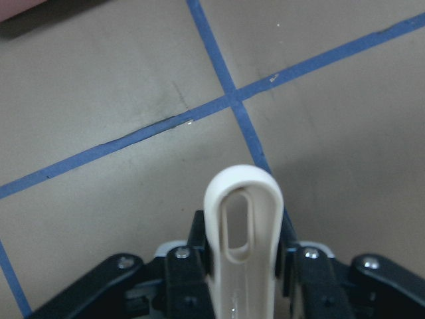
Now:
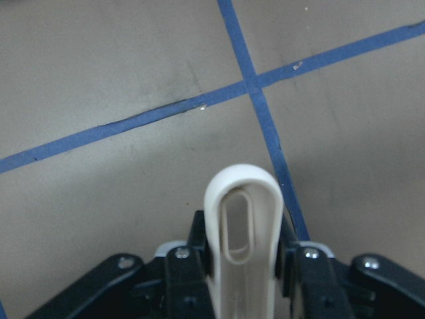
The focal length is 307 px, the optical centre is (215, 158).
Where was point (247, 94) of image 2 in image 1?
[229, 107]
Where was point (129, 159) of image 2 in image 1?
[128, 172]
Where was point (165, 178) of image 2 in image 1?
[161, 187]
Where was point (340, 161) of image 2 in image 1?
[319, 163]
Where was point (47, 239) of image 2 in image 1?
[63, 246]
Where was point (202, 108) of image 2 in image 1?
[190, 123]
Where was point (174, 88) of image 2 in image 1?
[164, 106]
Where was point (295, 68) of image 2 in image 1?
[271, 80]
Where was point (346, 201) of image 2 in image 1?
[326, 199]
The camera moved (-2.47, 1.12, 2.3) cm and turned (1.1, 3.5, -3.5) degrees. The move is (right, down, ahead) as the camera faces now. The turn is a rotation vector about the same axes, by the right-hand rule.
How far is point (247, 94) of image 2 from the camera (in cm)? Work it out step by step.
In image 1: (229, 107)
Lens distortion: small
Corrected for the turn = (229, 107) rotated by (-1.1, -3.5, 3.5) degrees = (213, 113)
Shift in x = 213 - 247 = -34 px
Pixels from centre = 213 - 215 = -2 px
Depth = (focal length * move right - pixels from centre * move ahead) / shift = (307 * (-2.47) - (-2) * 2.3) / (-34) = (-758.29 - (-4.6)) / (-34) = -753.69 / (-34) = 22.2 cm
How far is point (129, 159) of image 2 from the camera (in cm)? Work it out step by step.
In image 1: (128, 172)
Lens distortion: small
Corrected for the turn = (128, 172) rotated by (-1.1, -3.5, 3.5) degrees = (106, 172)
Shift in x = 106 - 129 = -23 px
Pixels from centre = 106 - 215 = -109 px
Depth = (focal length * move right - pixels from centre * move ahead) / shift = (307 * (-2.47) - (-109) * 2.3) / (-23) = (-758.29 - (-250.7)) / (-23) = -507.59 / (-23) = 22.1 cm
